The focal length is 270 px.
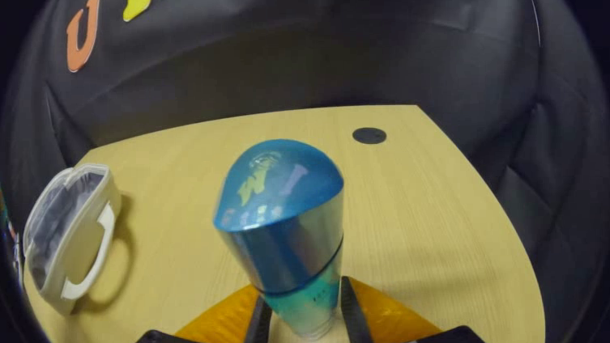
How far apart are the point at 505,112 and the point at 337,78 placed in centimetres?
42.9

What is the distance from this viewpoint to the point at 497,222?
0.21 meters

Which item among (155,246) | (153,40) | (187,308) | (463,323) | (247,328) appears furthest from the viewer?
(153,40)

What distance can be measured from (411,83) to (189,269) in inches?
20.39

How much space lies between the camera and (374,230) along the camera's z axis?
0.777 feet

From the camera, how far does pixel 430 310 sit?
0.15m

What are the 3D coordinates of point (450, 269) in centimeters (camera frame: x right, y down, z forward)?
(12.8, 9.7, 18.3)

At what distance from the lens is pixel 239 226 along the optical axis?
0.217ft

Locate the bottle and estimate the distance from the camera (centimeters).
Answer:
(284, 235), 6.8 centimeters

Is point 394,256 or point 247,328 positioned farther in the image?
point 394,256

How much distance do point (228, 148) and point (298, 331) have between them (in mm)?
355

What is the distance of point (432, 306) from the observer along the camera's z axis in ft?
0.52

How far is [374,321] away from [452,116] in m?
0.55

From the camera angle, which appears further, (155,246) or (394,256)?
(155,246)

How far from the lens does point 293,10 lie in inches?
15.04

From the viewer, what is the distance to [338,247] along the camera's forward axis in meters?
0.09

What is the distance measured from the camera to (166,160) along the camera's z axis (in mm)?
426

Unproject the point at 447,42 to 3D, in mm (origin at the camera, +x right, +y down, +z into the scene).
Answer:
(285, -296, 394)
